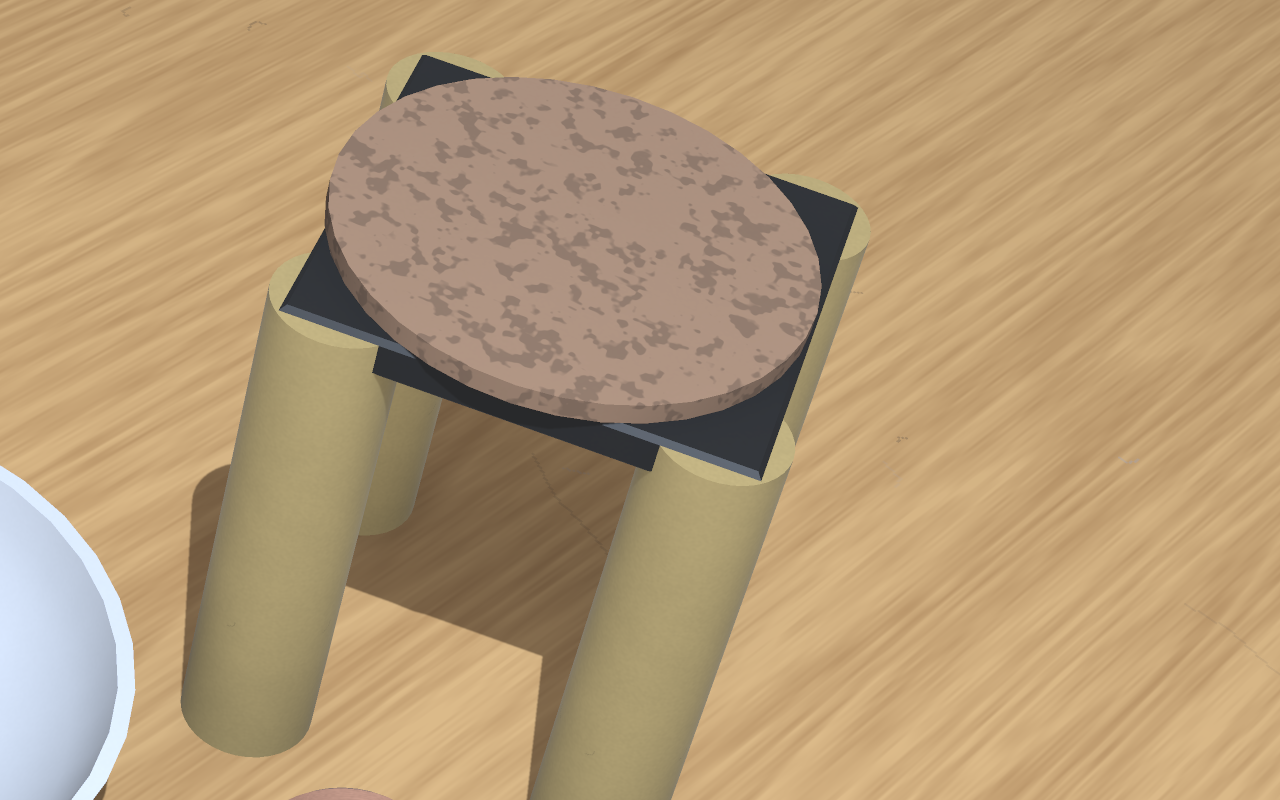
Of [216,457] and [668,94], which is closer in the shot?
[216,457]

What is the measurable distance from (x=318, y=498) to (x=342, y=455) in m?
0.01

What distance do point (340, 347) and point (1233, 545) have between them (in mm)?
251

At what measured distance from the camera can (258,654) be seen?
24.16 inches

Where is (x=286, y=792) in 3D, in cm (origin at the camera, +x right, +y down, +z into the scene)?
(-6.4, 7.1, 62.7)

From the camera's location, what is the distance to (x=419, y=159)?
0.60 meters

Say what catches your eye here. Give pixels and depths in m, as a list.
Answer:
- coaster (572, 250): 0.591 m

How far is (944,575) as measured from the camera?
28.05 inches

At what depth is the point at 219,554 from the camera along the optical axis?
60.7cm

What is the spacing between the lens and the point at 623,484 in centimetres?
71.0

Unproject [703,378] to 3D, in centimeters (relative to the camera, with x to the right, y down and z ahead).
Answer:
(1.1, -0.4, 57.4)

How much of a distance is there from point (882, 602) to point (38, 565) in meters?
0.18

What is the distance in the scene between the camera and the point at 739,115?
81.6 centimetres

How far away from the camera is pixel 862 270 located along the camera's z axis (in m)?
0.78

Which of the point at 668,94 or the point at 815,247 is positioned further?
the point at 668,94

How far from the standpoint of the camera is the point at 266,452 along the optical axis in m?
0.58

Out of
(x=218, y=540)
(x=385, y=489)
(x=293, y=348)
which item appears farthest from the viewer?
(x=385, y=489)

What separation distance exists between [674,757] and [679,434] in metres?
0.07
